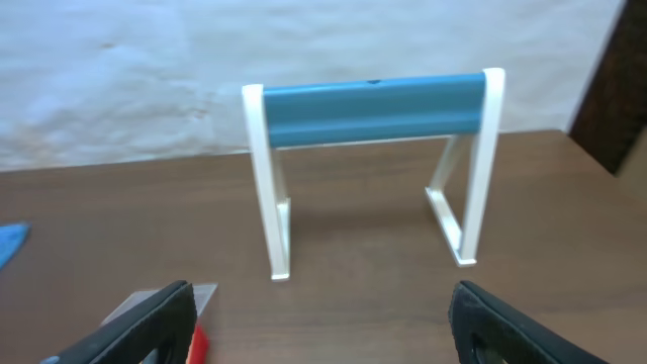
For alignment with the stand at [374, 109], what lateral step should the arm take? 56 millimeters right.
How far does the TCP still need to travel forward to reach the level of the stand at [374, 109]? Approx. 314 millimeters.
